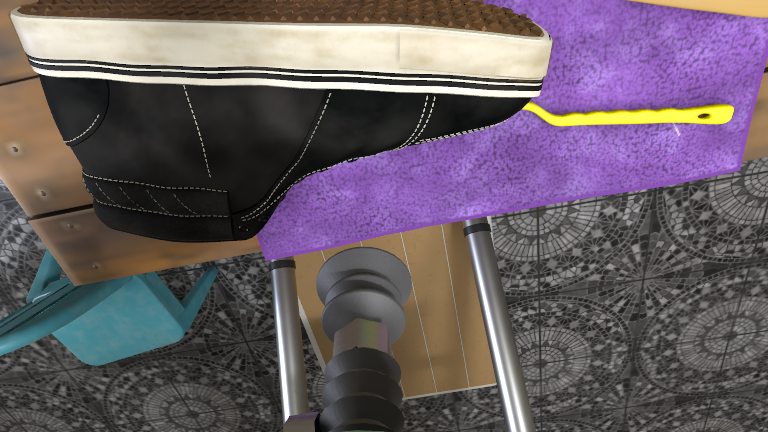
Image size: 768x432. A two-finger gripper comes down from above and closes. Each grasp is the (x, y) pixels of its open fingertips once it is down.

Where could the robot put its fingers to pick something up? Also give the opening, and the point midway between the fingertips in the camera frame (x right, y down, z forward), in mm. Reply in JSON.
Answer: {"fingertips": [[617, 133], [630, 91]], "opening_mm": 32, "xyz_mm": [175, -75, 344]}

